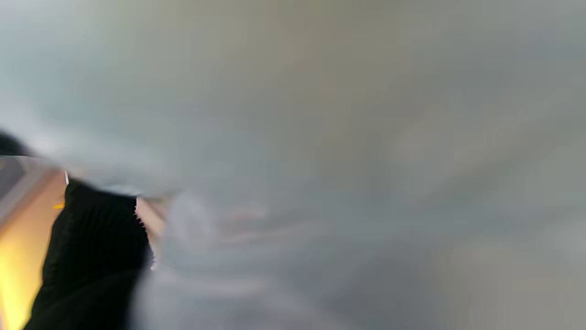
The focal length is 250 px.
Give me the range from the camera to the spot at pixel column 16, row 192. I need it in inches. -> 26.2
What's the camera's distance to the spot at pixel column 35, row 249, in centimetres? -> 55.0
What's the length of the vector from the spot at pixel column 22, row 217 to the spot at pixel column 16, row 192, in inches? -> 4.3
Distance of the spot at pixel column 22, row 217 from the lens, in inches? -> 24.1
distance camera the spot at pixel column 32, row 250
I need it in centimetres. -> 55.1
